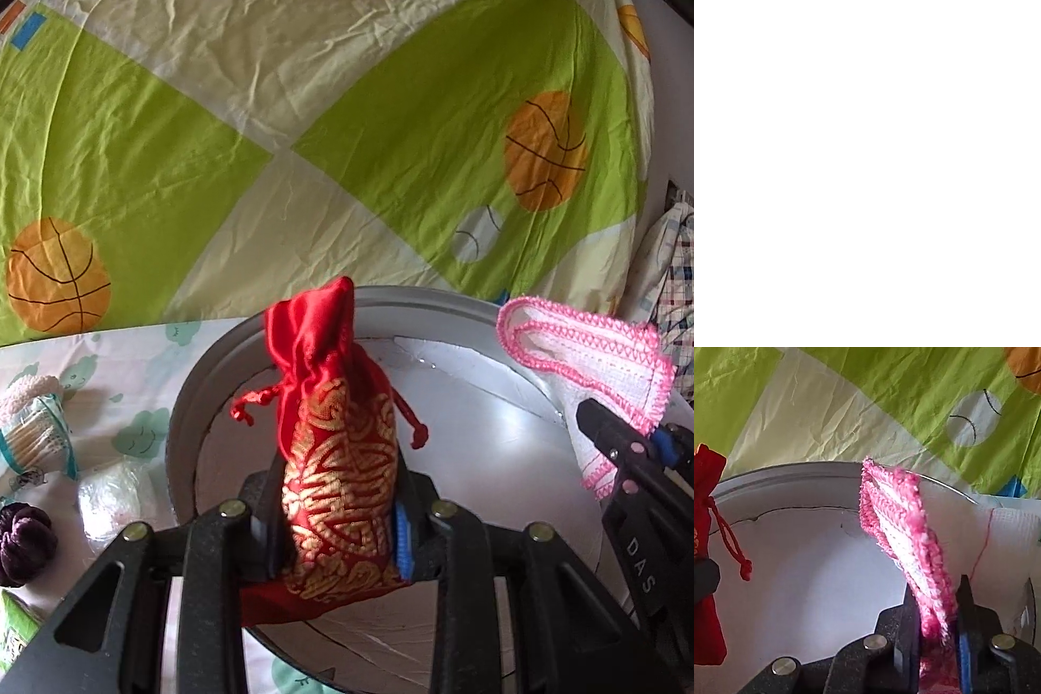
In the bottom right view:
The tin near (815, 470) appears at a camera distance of 11.0 inches.
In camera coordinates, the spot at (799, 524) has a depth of 11.2 inches.
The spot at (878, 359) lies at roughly 11.5 inches from the camera.
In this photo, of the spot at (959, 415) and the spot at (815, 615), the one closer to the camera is the spot at (815, 615).
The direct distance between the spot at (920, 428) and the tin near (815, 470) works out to 5.2 inches.
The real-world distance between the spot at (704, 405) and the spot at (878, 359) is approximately 9.0 inches.
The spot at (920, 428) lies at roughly 12.8 inches from the camera.
